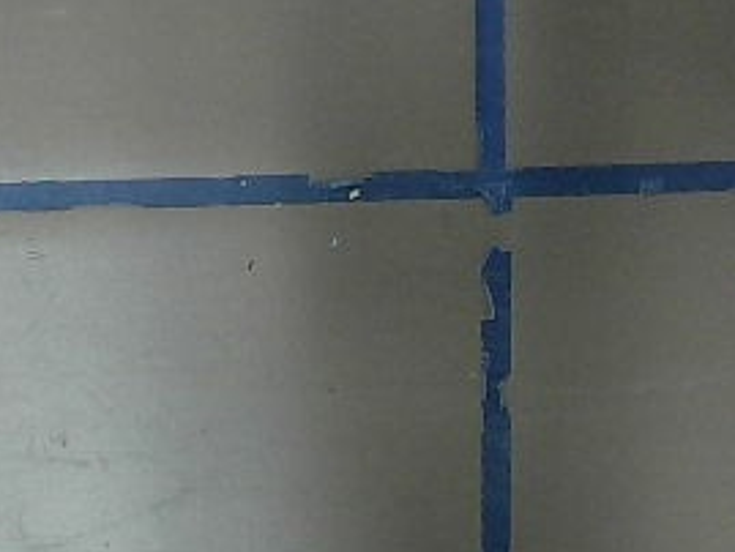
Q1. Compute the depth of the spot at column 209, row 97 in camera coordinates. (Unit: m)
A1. About 0.434 meters from the camera.

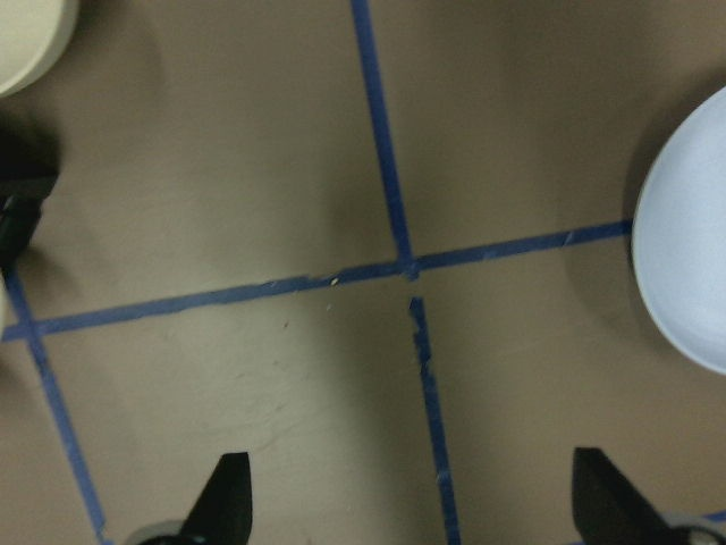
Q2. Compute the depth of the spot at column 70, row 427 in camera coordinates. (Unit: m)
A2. About 0.354 meters from the camera.

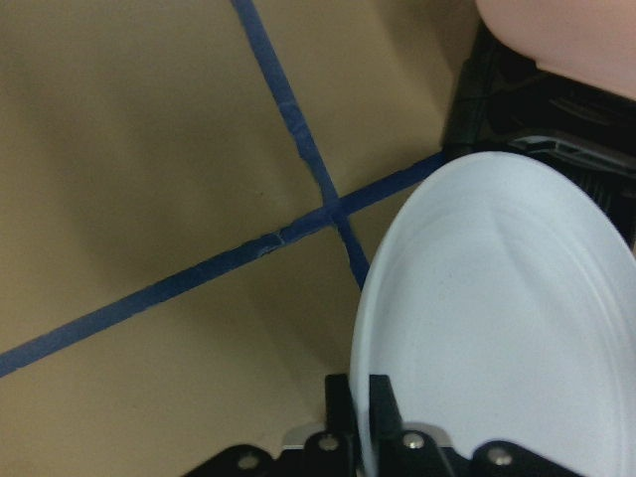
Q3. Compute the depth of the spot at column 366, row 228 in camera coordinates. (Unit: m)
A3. About 0.242 meters from the camera.

